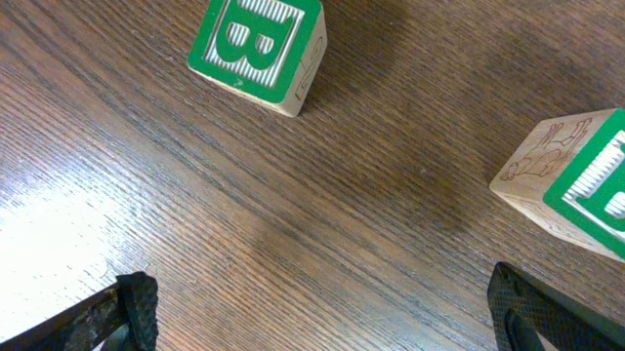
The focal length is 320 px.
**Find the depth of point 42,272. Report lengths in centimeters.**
Around 13.2 cm.

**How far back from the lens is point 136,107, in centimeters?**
Roughly 12.3 cm from the viewpoint.

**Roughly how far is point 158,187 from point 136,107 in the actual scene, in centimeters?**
Approximately 3.2 cm.

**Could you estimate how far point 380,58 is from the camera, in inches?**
About 4.4 in.

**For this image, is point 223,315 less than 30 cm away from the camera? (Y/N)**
Y.

